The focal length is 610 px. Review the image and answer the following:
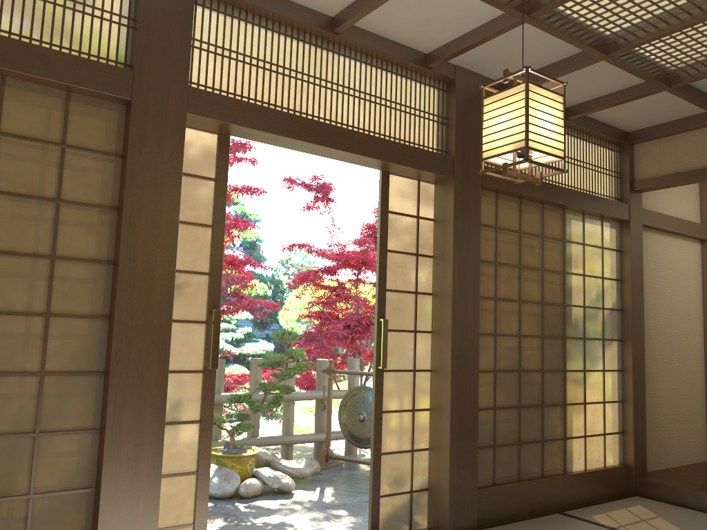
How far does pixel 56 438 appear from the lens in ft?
8.57

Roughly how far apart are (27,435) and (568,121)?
4.16 m

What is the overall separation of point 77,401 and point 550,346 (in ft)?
10.7

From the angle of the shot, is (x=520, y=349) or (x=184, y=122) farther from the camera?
(x=520, y=349)

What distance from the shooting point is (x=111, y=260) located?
110 inches

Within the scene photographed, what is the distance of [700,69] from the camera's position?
3919 millimetres

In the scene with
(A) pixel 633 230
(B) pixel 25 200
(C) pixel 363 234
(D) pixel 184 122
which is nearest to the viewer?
(B) pixel 25 200

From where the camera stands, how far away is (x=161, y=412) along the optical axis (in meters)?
2.78

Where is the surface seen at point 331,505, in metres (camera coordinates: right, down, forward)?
(-0.17, 1.83, 4.66)

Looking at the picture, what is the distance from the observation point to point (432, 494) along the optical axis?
3860mm

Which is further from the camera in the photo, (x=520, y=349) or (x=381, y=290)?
(x=520, y=349)

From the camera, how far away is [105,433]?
264 centimetres

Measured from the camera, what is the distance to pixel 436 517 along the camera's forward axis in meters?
3.82

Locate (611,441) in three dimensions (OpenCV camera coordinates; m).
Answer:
(2.07, 1.42, 4.91)

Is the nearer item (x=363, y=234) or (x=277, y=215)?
(x=363, y=234)

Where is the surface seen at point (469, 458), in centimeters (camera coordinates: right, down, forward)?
(73, 122, 387)

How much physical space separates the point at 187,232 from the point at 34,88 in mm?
933

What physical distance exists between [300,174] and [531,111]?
8.49 meters

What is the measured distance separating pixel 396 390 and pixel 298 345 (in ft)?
13.0

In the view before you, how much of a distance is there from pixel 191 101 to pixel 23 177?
2.74 feet

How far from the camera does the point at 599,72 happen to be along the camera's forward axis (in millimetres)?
4109

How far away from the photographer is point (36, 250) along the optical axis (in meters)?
2.62

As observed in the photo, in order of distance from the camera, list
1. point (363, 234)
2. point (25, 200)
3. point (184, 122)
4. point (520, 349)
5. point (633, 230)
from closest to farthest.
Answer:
point (25, 200), point (184, 122), point (520, 349), point (633, 230), point (363, 234)
